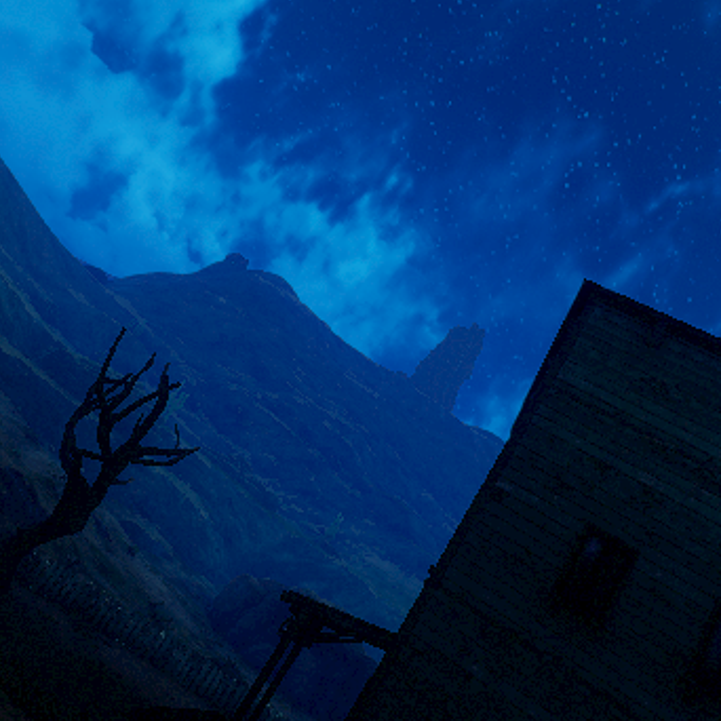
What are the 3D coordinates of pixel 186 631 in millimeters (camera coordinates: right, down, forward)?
(-7695, 11787, 29228)

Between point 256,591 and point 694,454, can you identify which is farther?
point 256,591

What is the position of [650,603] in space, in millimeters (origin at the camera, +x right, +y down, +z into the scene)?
(4254, 3620, 10846)

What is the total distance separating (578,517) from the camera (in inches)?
448

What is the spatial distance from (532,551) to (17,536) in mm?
10782

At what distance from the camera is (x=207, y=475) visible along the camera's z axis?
68510 mm

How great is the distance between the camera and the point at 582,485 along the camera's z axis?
11608 millimetres

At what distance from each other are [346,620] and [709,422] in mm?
7471

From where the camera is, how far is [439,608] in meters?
10.9

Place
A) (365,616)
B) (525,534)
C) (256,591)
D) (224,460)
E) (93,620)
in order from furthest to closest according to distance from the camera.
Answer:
(224,460)
(365,616)
(256,591)
(93,620)
(525,534)

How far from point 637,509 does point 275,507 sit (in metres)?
69.2

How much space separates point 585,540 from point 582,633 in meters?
1.41

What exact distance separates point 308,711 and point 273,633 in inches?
180

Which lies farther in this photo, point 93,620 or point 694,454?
point 93,620

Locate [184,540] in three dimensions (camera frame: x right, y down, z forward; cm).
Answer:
(-1503, 1515, 5616)

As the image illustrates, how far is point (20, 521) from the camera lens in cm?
2360

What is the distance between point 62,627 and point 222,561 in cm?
4738

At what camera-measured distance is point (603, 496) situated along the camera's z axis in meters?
11.5

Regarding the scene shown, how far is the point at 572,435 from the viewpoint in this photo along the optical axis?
39.3 feet

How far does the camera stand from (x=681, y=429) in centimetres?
1198

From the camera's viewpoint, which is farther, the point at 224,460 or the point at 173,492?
the point at 224,460

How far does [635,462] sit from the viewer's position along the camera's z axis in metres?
11.7

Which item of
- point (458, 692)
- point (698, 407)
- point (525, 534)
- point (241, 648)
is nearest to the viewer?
point (458, 692)
